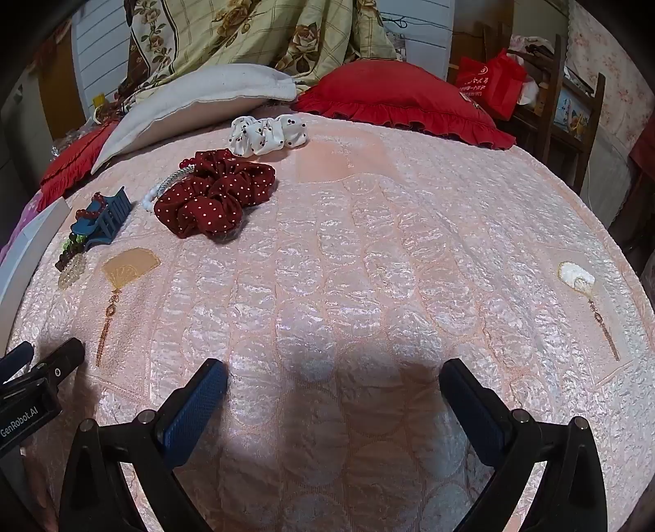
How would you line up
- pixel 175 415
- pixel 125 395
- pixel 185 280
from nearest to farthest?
1. pixel 175 415
2. pixel 125 395
3. pixel 185 280

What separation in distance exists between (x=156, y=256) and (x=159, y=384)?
0.336 feet

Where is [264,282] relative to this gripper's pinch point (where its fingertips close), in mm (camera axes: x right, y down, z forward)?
(-39, -41, 14)

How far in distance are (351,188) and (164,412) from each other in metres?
0.201

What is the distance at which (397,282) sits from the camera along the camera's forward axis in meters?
0.142

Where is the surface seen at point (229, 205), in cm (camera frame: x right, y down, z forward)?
(-6.9, -5.8, 15.7)

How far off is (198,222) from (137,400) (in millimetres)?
116

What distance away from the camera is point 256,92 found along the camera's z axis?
0.895 ft

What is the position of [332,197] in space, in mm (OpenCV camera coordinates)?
(2, -74, 192)

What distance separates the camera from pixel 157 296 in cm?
13.8

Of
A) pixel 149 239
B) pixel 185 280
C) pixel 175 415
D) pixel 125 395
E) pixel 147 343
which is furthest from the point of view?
pixel 149 239

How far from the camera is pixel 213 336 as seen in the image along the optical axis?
123mm

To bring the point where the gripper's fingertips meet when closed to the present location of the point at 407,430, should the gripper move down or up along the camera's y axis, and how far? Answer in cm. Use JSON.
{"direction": "down", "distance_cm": 2.5}

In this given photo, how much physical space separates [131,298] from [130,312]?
13 millimetres

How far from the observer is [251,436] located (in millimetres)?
94

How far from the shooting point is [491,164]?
0.853 feet

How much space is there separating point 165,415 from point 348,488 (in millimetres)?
76

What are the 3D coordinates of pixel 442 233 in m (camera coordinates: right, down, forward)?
(0.083, -0.042, 0.169)

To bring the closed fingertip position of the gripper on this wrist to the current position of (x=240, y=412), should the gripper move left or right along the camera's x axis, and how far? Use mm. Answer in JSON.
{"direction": "left", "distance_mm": 42}

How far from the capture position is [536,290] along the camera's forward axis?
138 millimetres

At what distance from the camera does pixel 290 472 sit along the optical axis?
8.5cm

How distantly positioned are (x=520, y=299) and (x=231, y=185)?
21.5 cm

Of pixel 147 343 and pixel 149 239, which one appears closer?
pixel 147 343

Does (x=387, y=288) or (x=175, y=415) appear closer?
(x=175, y=415)

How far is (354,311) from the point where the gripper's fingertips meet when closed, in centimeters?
2.8

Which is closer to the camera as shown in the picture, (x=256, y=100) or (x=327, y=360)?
(x=327, y=360)

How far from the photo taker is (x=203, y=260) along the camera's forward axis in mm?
155
